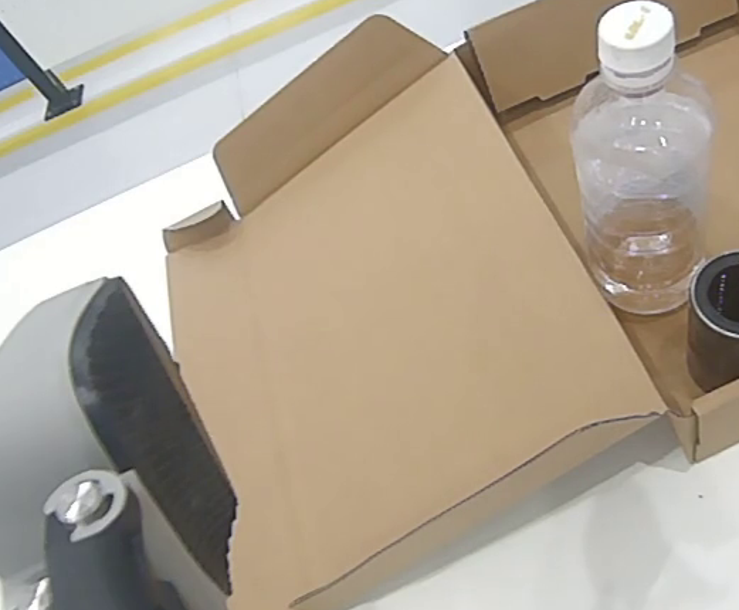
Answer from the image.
Q: closer to camera: the point at (329, 402) or the point at (29, 41)?
A: the point at (329, 402)
Q: Tell me the distance from the viewpoint to the point at (488, 213). No need to be exact.
A: about 39 centimetres
Q: Which is nearest the camera out of the point at (478, 220) and the point at (599, 186)?
A: the point at (599, 186)
